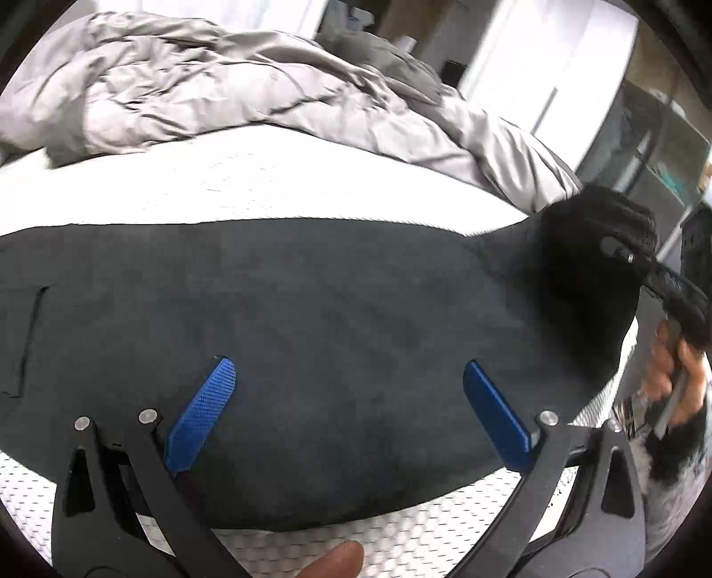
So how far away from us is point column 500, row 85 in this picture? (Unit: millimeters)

1865

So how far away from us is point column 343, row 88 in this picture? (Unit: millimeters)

514

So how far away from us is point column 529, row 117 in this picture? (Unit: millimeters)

1919

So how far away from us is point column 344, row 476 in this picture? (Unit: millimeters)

131

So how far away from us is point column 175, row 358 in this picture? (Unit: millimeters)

144

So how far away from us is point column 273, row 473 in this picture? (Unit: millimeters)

120

